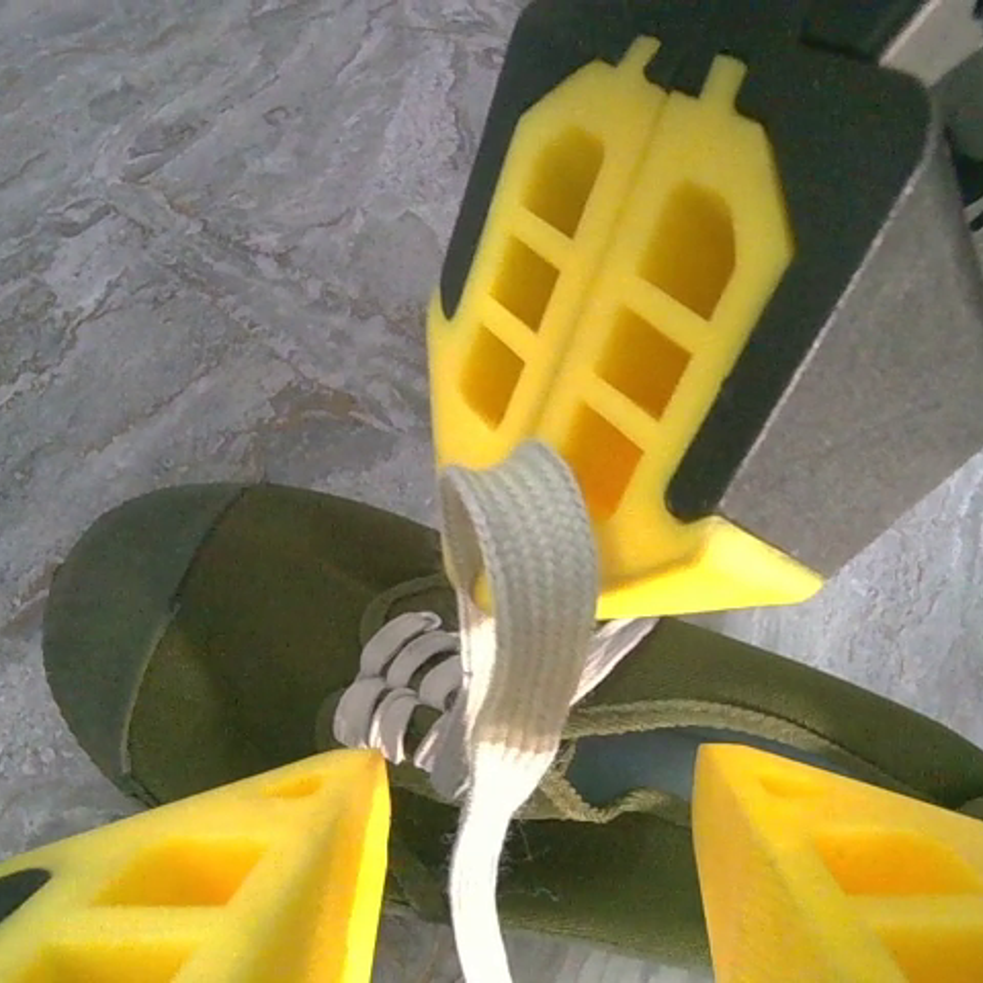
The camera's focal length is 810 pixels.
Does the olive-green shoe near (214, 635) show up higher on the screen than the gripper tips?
Yes.

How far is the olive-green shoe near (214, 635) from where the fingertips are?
14.6 cm away.

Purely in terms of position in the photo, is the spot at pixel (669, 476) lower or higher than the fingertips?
In the photo, the spot at pixel (669, 476) appears higher than the fingertips.

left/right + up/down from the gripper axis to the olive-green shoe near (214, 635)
It's 8.6 cm left and 5.4 cm down in the gripper's frame.

